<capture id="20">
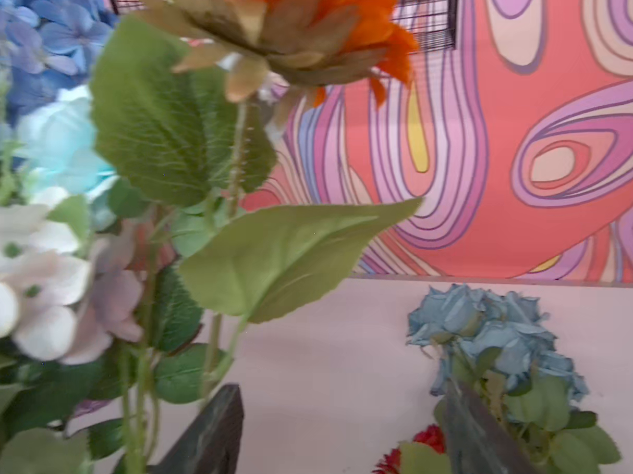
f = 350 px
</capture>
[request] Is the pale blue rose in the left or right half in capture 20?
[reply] Left
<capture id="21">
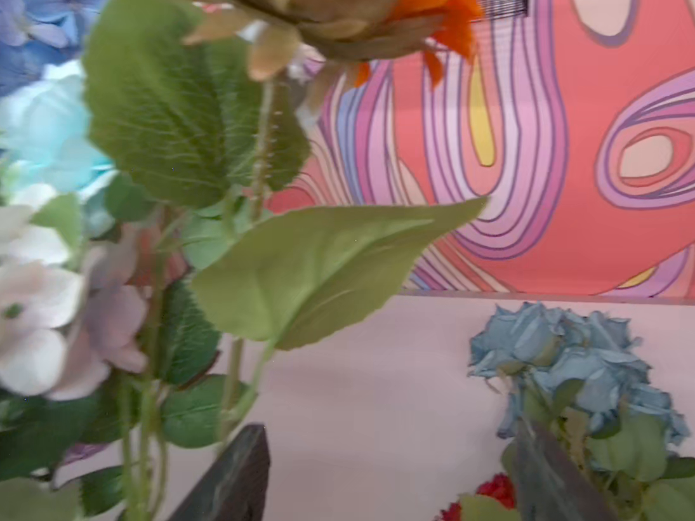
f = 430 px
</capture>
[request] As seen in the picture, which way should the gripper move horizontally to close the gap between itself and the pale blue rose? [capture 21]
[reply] Left
